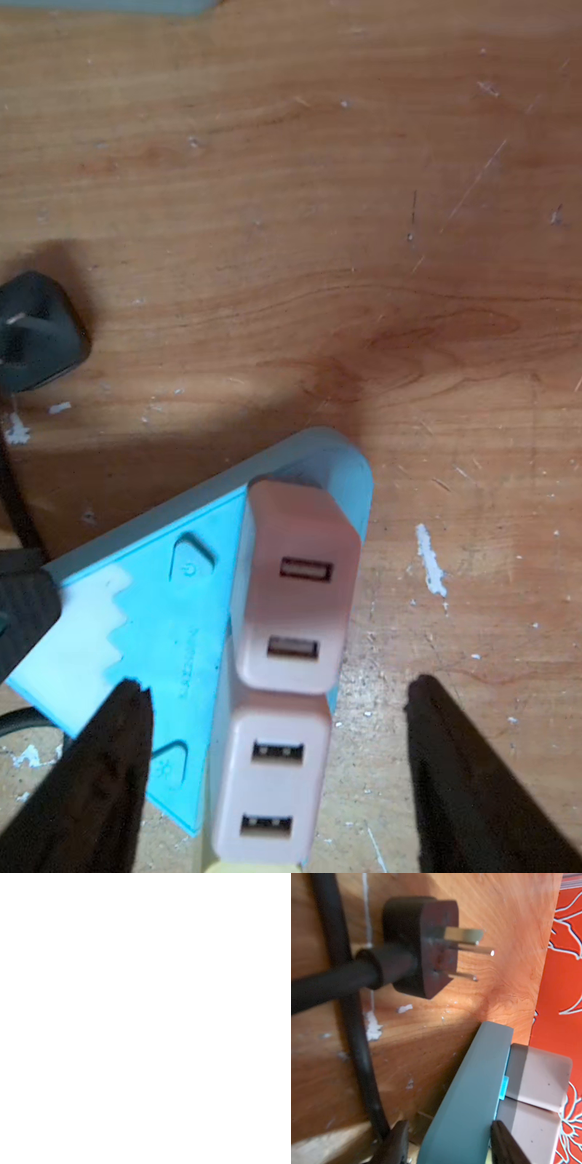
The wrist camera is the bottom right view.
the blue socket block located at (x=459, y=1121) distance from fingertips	9 mm.
